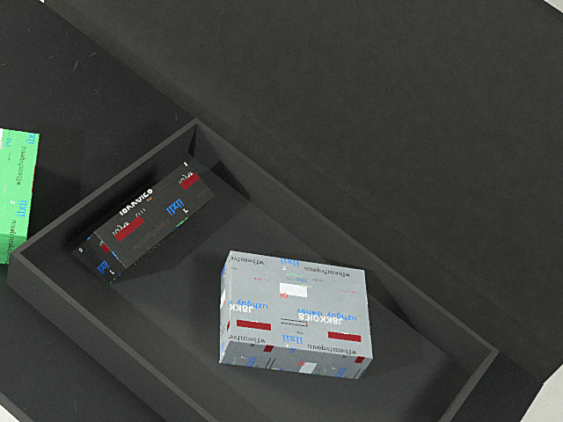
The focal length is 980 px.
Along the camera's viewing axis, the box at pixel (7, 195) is 1.39 metres out.
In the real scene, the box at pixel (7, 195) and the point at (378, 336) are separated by 0.59 metres, point to point.
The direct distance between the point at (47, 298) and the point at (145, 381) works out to 0.18 metres.
